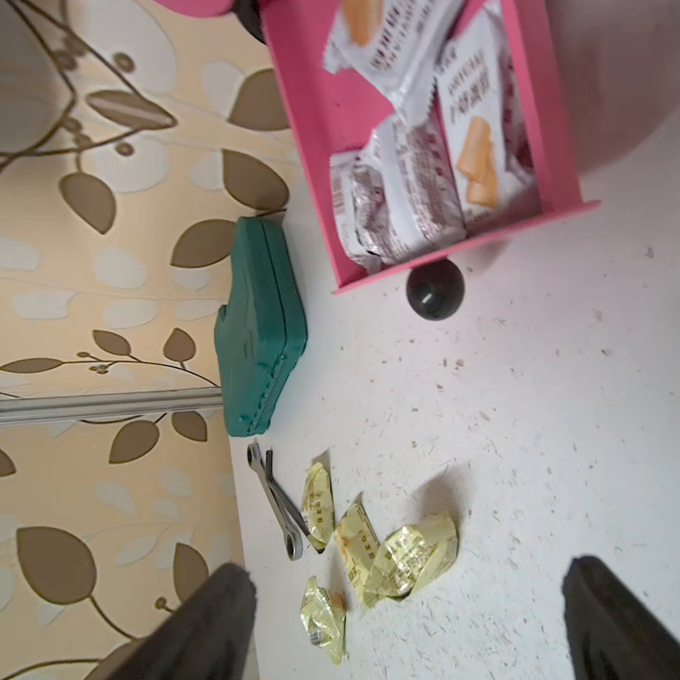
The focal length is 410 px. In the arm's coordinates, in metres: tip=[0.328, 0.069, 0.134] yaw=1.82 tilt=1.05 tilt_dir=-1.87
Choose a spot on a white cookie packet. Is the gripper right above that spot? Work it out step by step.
White cookie packet: pixel (474, 70)
Where the gripper would land: (662, 491)
Gap right in the picture ≈ -0.033 m
Gap up in the picture ≈ 0.148 m
Picture right, in the arm's axes = (cos(yaw), sin(yaw)) = (cos(1.82), sin(1.82)) = (-0.247, 0.969)
Picture up, in the arm's axes = (-sin(yaw), cos(yaw)) = (-0.969, -0.247)
Move = gap right · picture right + gap up · picture up = -0.033 · (-0.247, 0.969) + 0.148 · (-0.969, -0.247) = (-0.135, -0.069) m
Goal = tip + move = (0.328, 0.069) + (-0.135, -0.069) = (0.193, 0.000) m
Distance to move = √((-0.135)² + (-0.069)²) = 0.152 m
Lined up (within 0.02 m)? 0.152 ≥ 0.02, so no
